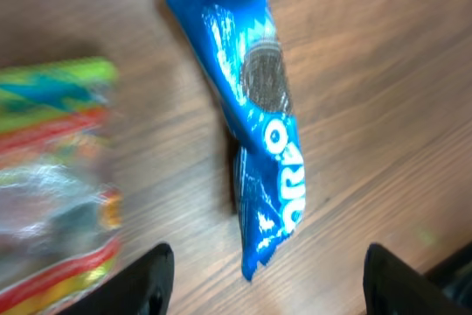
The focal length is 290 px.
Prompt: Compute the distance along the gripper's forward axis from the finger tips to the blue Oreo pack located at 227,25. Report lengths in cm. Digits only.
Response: 7.7

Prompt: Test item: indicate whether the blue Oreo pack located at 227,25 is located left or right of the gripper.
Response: left

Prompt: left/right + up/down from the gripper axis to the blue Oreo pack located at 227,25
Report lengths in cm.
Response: left 1.7 and up 7.0

